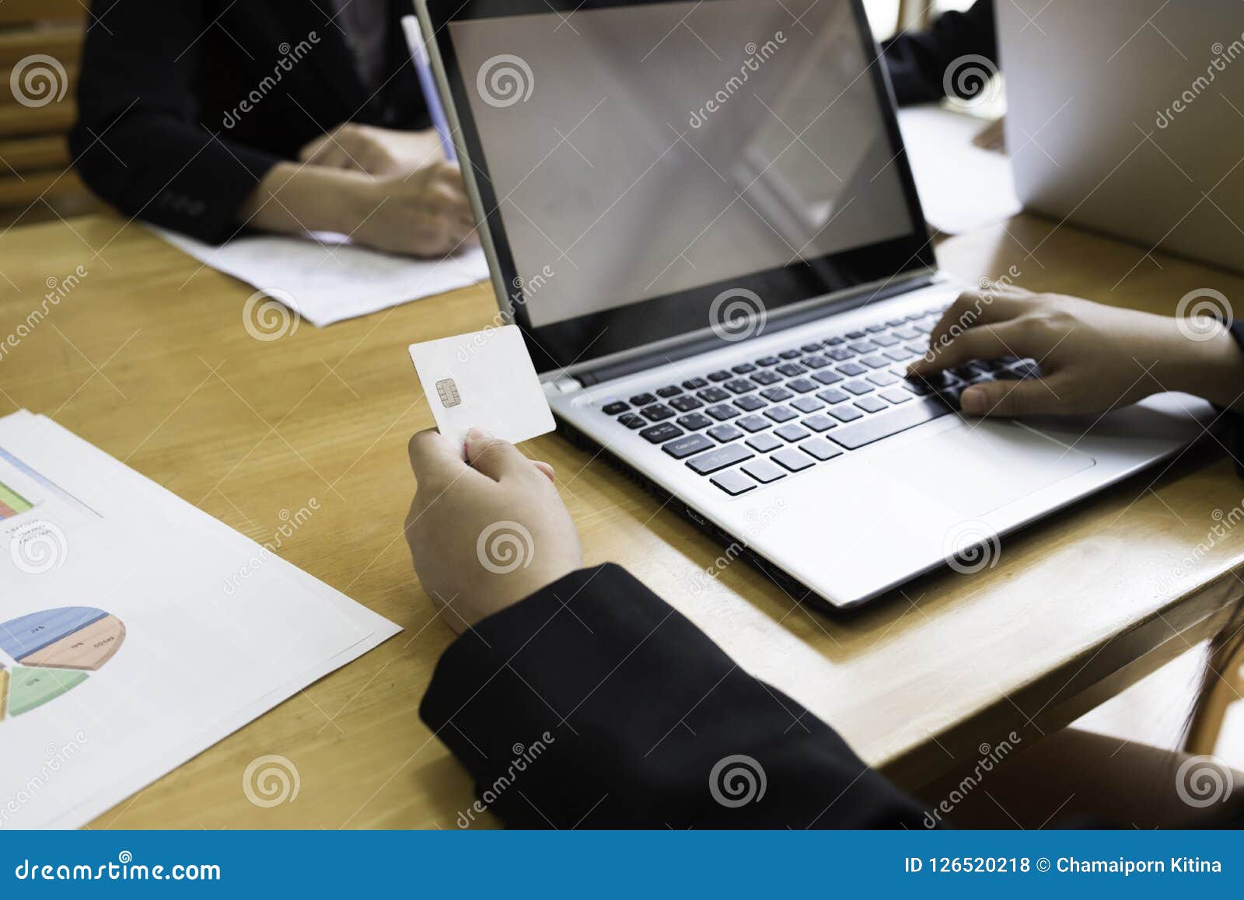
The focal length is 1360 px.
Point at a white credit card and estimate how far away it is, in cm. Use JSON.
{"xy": [483, 385], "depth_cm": 67.8}
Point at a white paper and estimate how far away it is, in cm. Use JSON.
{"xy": [333, 271], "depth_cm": 97.8}
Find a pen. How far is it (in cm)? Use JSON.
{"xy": [428, 83], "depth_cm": 104.7}
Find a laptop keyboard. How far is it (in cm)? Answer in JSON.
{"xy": [802, 404], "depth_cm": 73.7}
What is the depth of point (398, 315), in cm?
91.3
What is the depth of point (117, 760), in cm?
54.2
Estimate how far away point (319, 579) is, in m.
0.64
